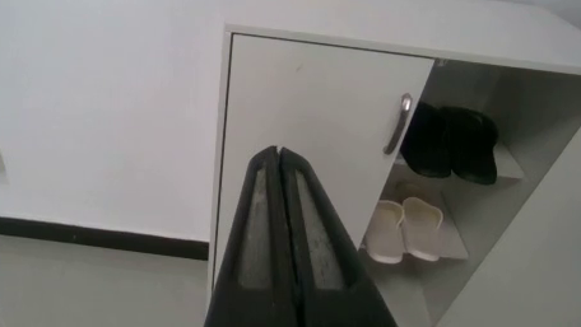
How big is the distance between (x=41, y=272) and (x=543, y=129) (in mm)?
1244

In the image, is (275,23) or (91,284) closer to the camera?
(275,23)

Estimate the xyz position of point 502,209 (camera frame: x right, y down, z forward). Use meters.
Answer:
(0.398, 0.089, 0.842)

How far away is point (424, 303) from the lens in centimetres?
110.1

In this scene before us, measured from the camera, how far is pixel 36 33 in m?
0.84

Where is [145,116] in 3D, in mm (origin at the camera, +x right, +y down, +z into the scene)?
(-341, -111, 960)

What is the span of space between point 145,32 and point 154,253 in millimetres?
673

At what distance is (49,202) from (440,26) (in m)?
1.06

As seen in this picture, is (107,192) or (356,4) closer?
(356,4)

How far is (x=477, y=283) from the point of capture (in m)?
0.87

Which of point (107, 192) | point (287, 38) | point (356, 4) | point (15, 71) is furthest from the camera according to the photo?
point (107, 192)

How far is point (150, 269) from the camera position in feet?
3.91

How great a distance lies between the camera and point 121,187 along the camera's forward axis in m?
1.09

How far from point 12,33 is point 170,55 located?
0.34 meters

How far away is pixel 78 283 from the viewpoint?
111.7 cm

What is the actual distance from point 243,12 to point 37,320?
38.15 inches

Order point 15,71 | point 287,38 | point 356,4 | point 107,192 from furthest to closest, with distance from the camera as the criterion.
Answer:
point 107,192
point 15,71
point 356,4
point 287,38

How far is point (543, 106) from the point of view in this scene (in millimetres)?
772

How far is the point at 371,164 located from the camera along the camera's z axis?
67.6 cm

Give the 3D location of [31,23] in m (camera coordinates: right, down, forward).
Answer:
(-0.538, -0.292, 0.828)

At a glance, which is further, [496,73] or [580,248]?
[496,73]

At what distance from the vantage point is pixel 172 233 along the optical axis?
46.95 inches

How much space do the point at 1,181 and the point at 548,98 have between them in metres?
1.27
